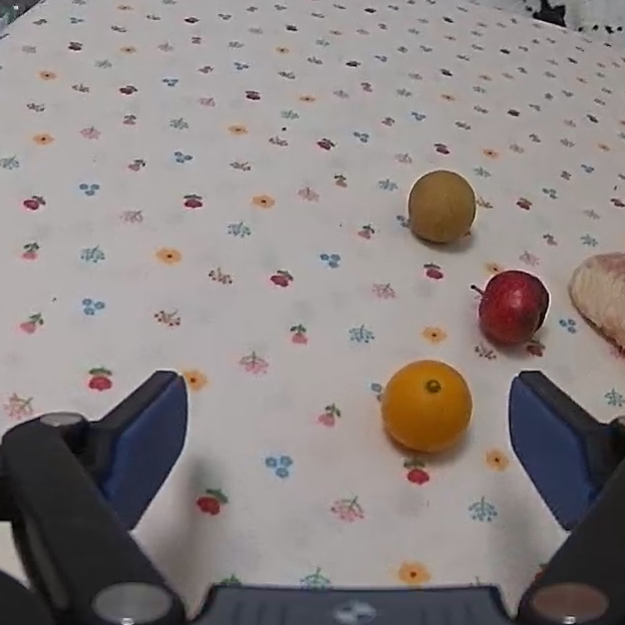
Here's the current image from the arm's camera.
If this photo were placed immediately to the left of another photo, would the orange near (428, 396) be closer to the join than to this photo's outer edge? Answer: yes
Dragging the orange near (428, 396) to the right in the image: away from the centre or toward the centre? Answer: away from the centre
